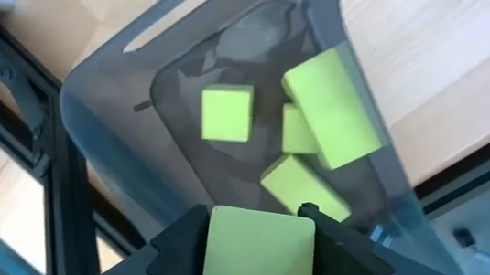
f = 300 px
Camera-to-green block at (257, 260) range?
3.1 inches
